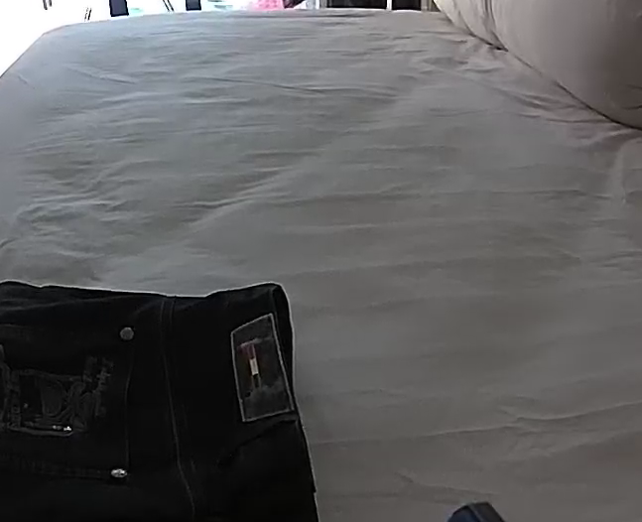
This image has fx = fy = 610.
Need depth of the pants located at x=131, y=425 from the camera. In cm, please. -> 41.0 centimeters
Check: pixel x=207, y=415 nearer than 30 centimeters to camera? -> no
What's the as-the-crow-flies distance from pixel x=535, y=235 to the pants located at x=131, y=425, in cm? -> 53.0 centimeters
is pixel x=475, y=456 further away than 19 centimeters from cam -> yes
